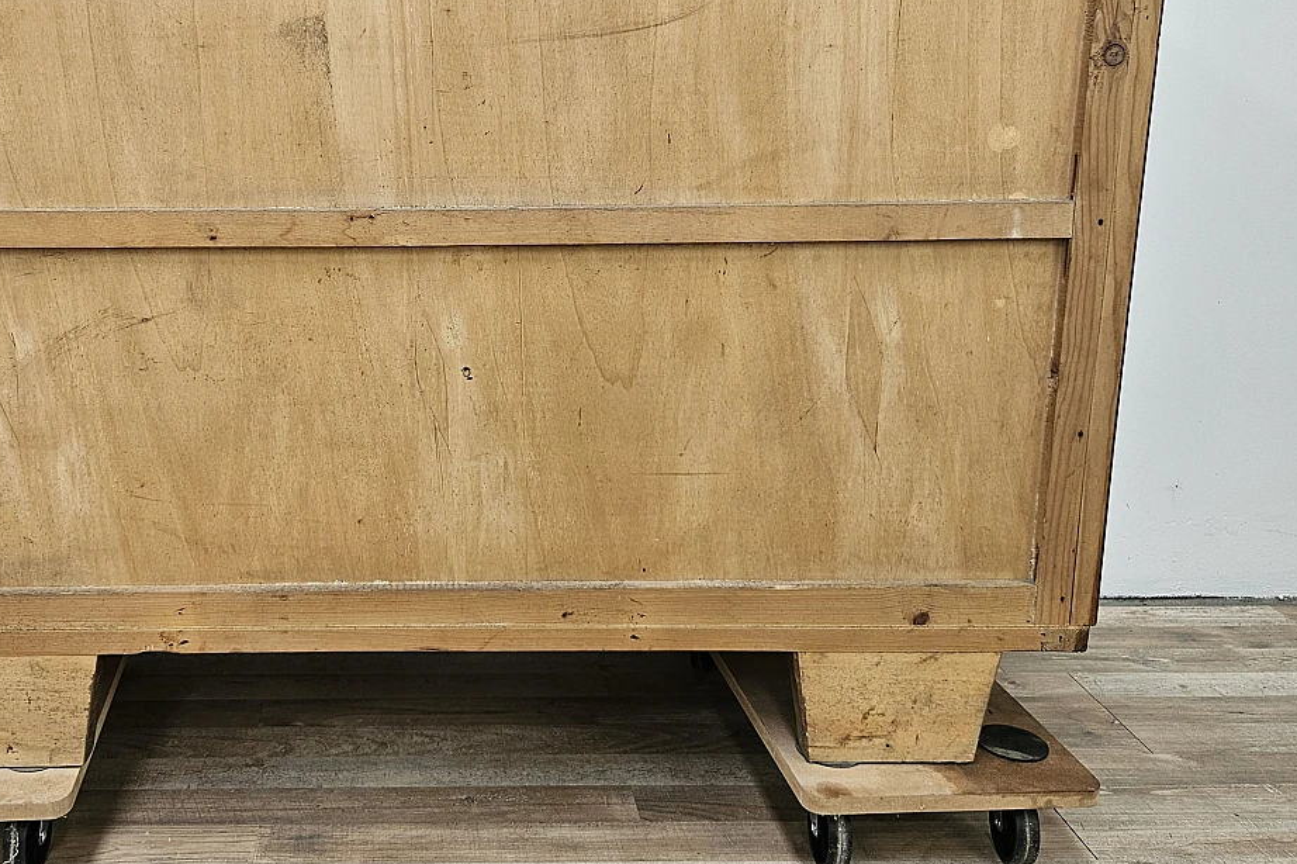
depth of the wooden back panel near column 426, row 192
(Unit: feet) -> Roughly 4.6 feet.
How much distance separates the camera from the wooden frame rail near column 419, row 228? (Unit: feet) -> Roughly 4.6 feet.
